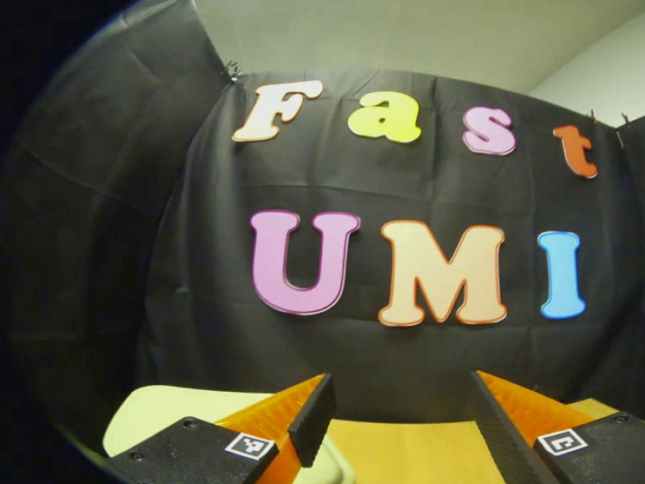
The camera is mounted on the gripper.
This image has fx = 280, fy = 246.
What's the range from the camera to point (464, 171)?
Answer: 67.5cm.
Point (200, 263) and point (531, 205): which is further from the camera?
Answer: That would be point (200, 263).
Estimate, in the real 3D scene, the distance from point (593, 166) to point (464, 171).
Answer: The distance is about 49.0cm.
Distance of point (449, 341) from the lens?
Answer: It's roughly 58.0cm from the lens.
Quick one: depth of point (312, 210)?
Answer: I'd estimate 72.3cm.
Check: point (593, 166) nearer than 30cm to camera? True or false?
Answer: False
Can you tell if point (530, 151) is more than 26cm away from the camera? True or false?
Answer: True
